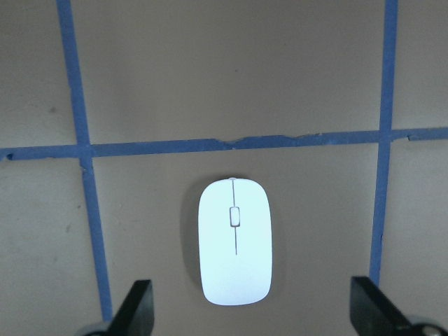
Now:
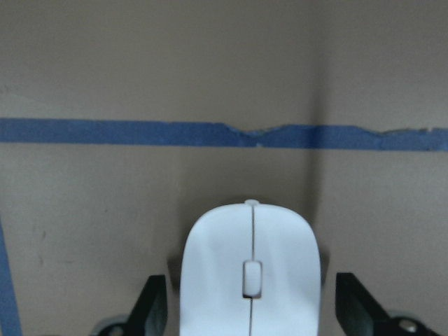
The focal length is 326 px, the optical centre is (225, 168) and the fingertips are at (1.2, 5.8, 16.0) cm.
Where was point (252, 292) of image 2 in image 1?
[235, 223]
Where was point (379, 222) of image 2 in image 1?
[299, 186]
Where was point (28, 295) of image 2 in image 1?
[112, 245]
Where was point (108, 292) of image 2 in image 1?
[157, 236]
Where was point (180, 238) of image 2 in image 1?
[195, 201]
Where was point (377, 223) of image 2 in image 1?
[298, 186]
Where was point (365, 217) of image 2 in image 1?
[291, 183]
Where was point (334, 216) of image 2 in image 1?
[276, 183]
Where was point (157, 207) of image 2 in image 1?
[182, 185]
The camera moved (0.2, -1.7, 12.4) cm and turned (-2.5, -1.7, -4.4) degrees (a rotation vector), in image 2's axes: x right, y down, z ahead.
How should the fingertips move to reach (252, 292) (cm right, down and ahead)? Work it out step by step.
Match in image 1: (235, 223)
Lens distortion: small
With the camera's turn undone = (235, 223) rotated by (2.5, 1.7, 4.4) degrees = (241, 210)
Shift in y = 210 - 292 = -82 px
Pixels from centre = 210 - 168 = 42 px
Depth = (focal length · move down - pixels from centre · move ahead) / shift = (326 · (-1.7) - 42 · 12.4) / (-82) = (-554.2 - 520.8) / (-82) = -1075 / (-82) = 13.1 cm
Right of the camera = (x - centre x) · depth / focal length = (252 - 225) · 13.1 / 326 = 1.1 cm
Down from the camera = (y - centre y) · depth / focal length = (292 - 168) · 13.1 / 326 = 5.0 cm
From the fingertips = (right, down, depth) - fingertips = (1.1, 5.0, 13.1) - (1.2, 5.8, 16.0) = (-0.1, -0.8, -2.9) cm
Is that point where the fingertips would close? maybe
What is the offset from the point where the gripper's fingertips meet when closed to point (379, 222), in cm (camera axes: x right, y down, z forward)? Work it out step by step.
Match in image 1: (299, 186)
Lens distortion: small
With the camera's turn undone = (299, 186) rotated by (2.5, 1.7, 4.4) degrees = (308, 178)
Shift in x = 308 - 379 = -71 px
Pixels from centre = 308 - 225 = 83 px
Depth = (focal length · move right - pixels from centre · move ahead) / shift = (326 · 0.2 - 83 · 12.4) / (-71) = (65.2 - 1029.2) / (-71) = -964 / (-71) = 13.6 cm
Right of the camera = (x - centre x) · depth / focal length = (379 - 225) · 13.6 / 326 = 6.4 cm
Down from the camera = (y - centre y) · depth / focal length = (222 - 168) · 13.6 / 326 = 2.3 cm
From the fingertips = (right, down, depth) - fingertips = (6.4, 2.3, 13.6) - (1.2, 5.8, 16.0) = (5.2, -3.5, -2.4) cm
Is that point where the fingertips would close? no
